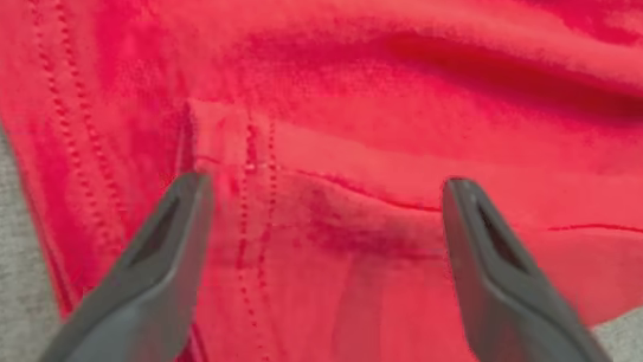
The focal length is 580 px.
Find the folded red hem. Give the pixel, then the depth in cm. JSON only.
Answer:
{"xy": [441, 28], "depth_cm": 14.8}

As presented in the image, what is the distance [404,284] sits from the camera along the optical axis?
0.138 meters

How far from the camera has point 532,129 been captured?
0.549 ft

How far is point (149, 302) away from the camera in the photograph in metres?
0.078

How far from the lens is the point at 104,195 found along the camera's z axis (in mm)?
117

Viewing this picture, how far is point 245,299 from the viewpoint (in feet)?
0.395

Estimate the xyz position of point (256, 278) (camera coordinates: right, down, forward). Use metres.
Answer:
(-0.014, 0.021, 0.122)

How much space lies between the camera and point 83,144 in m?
0.118

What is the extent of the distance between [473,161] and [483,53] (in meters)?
0.029

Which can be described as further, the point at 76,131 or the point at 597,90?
the point at 597,90

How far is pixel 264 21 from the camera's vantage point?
132 mm

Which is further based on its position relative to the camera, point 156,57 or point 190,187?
point 156,57

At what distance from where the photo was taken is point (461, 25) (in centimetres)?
15.0

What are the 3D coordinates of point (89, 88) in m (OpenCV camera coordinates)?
(-0.049, -0.020, 0.121)

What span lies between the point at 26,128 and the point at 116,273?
5.1 centimetres

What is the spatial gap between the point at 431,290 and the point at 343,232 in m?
0.028
